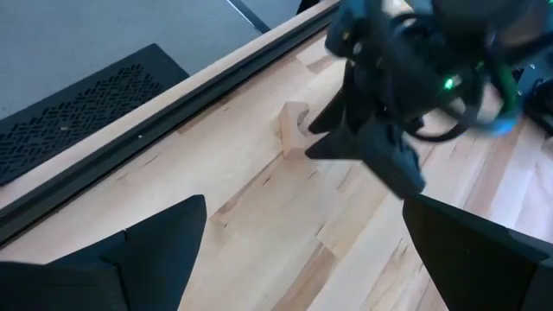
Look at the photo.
Q1. Compute the depth of the spot at (408, 80) in camera coordinates.
[1] 16.0 inches
[2] 3.7 inches
[3] 7.7 inches
[4] 33.3 inches
A1. 3

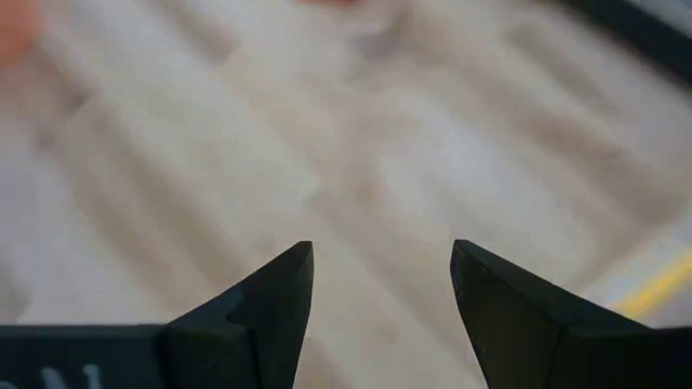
Q2. Compute the depth of the spot at (496, 329) in camera coordinates.
[1] 3.1 inches
[2] 1.8 inches
A2. 1

